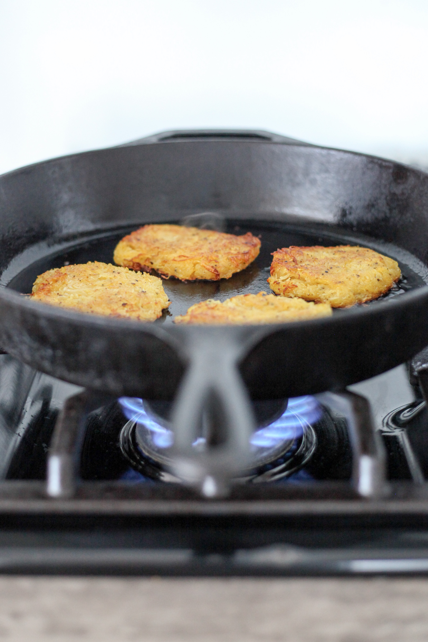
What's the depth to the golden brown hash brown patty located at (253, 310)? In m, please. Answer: 0.454 m
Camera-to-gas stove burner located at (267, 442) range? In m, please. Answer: 0.452 m
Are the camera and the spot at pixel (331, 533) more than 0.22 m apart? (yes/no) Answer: Yes
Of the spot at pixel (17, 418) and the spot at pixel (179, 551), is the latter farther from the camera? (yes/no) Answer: No
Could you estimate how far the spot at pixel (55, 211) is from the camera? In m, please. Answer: 0.577 m
